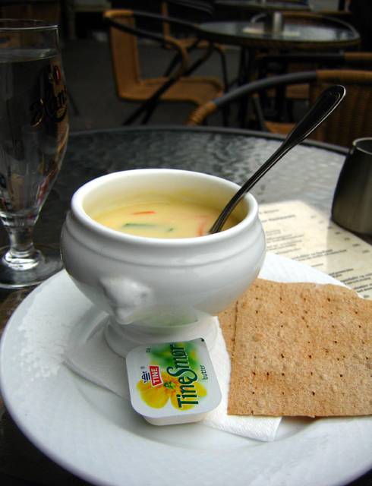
Q: Any idea how wide the butter packet lid at x=172, y=382 is? Measure in centimetres.
A: 4.5 cm
Q: Tell me the distance between the camera and the butter packet lid at x=172, y=382. Measure in centimetres.
A: 40.7 cm
Q: Give the true size of the creamy soup at x=162, y=218 along its longest axis. Measure in centimetres.
A: 9.0 cm
Q: Kindly provide the distance between the spoon in bowl at x=288, y=143 and the creamy soup at x=162, y=218. Measure in centimetres.
A: 9.0 cm
